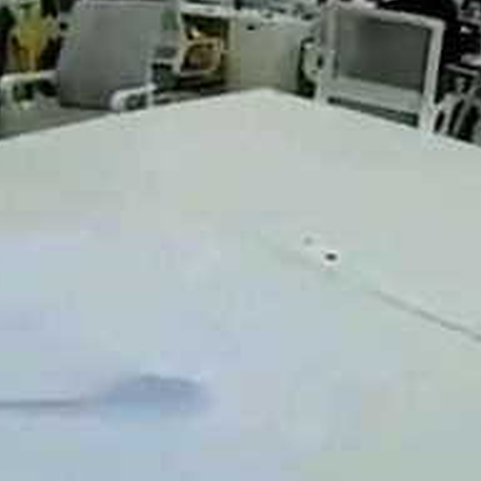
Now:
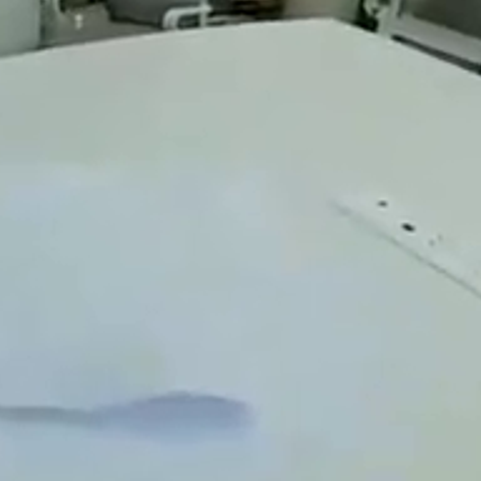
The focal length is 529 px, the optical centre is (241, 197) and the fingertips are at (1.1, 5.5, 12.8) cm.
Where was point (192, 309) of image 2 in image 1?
[162, 330]
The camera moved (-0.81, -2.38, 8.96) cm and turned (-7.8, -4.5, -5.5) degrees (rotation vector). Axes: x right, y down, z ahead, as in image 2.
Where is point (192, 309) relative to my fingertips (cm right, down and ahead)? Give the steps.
In image 1: (162, 330)
Lens distortion: small
Without the rotation = (162, 330) rotated by (7.8, 4.5, 5.5) degrees = (197, 249)
Disparity in y = 249 - 309 = -60 px
Pixels from centre = 249 - 197 = 52 px
Depth = (focal length * move down - pixels from centre * move ahead) / disparity = (529 * (-2.38) - 52 * 8.96) / (-60) = (-1259.02 - 465.92) / (-60) = -1724.94 / (-60) = 28.7 cm
Right of the camera = (x - centre x) * depth / focal length = (192 - 241) * 28.7 / 529 = -2.7 cm
Down from the camera = (y - centre y) * depth / focal length = (309 - 197) * 28.7 / 529 = 6.1 cm
From the fingertips = (right, down, depth) - fingertips = (-2.7, 6.1, 28.7) - (1.1, 5.5, 12.8) = (-3.8, 0.6, 15.9) cm
Would the fingertips close on that exact spot? no
